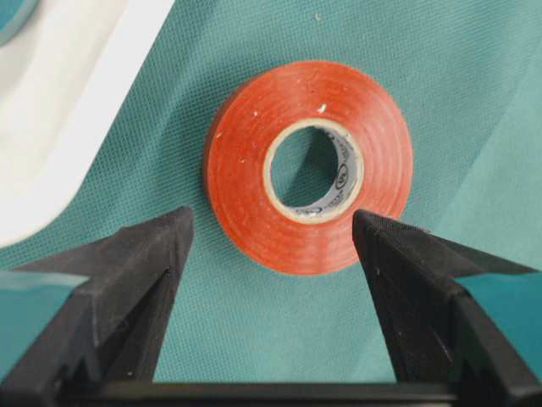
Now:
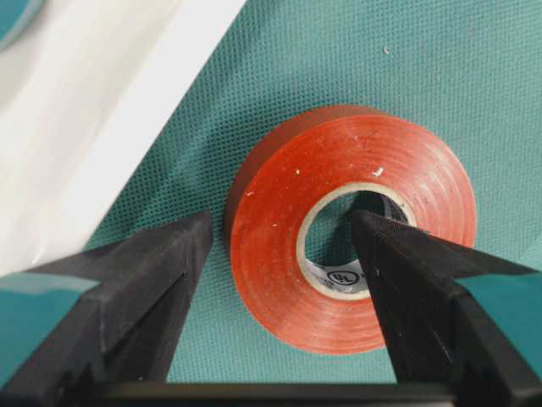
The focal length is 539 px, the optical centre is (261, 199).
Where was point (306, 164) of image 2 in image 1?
[263, 106]
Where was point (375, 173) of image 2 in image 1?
[320, 110]
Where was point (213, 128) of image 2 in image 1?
[184, 93]
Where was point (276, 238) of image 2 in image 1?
[246, 173]
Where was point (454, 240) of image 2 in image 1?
[396, 163]
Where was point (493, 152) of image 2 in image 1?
[420, 94]
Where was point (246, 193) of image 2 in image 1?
[215, 136]
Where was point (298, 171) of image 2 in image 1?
[256, 113]
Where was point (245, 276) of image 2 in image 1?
[224, 209]
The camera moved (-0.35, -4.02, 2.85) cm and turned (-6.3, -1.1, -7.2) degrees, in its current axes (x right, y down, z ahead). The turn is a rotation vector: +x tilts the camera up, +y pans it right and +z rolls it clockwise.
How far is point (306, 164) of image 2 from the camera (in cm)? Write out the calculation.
Same point in image 1: (263, 106)
Lens distortion: small
Corrected for the turn = (263, 106) rotated by (6.3, 1.1, 7.2) degrees = (289, 45)
Shift in y = 45 - 164 = -119 px
Pixels from centre = 45 - 199 = -154 px
Depth = (focal length · move down - pixels from centre · move ahead) / shift = (539 · (-4.02) - (-154) · 2.85) / (-119) = (-2166.78 - (-438.9)) / (-119) = -1727.88 / (-119) = 14.5 cm
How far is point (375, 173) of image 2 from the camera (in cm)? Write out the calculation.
Same point in image 1: (320, 110)
Lens distortion: small
Corrected for the turn = (320, 110) rotated by (6.3, 1.1, 7.2) degrees = (347, 57)
Shift in y = 57 - 173 = -116 px
Pixels from centre = 57 - 199 = -142 px
Depth = (focal length · move down - pixels from centre · move ahead) / shift = (539 · (-4.02) - (-142) · 2.85) / (-116) = (-2166.78 - (-404.7)) / (-116) = -1762.08 / (-116) = 15.2 cm
